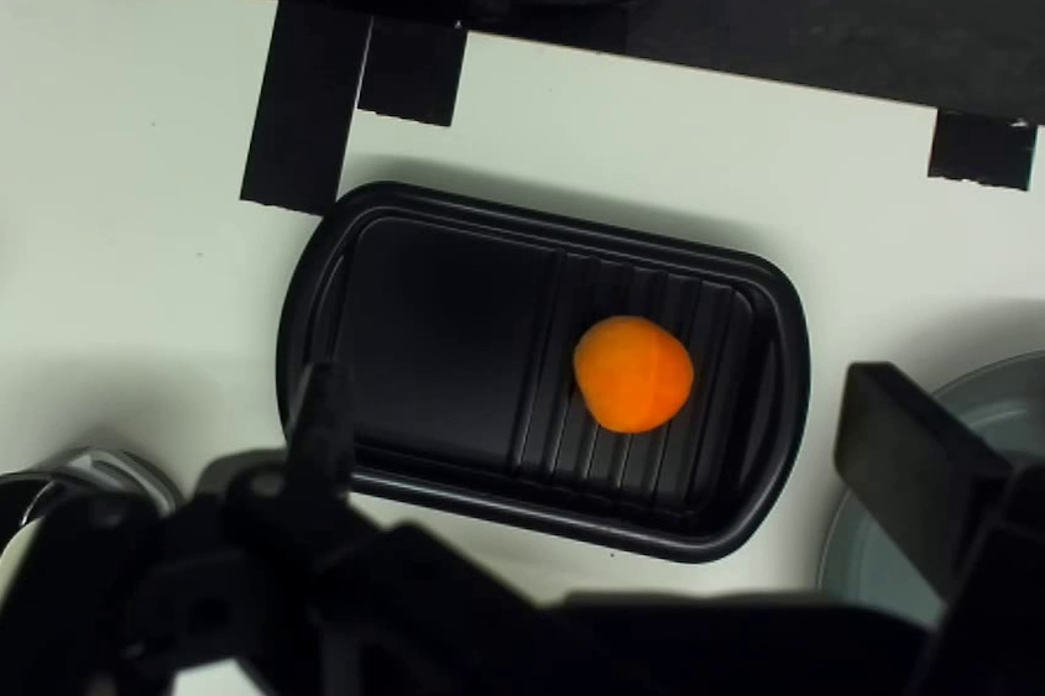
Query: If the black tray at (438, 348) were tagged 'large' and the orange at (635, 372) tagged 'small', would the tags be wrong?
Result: No.
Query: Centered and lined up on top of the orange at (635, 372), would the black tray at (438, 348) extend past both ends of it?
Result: Yes.
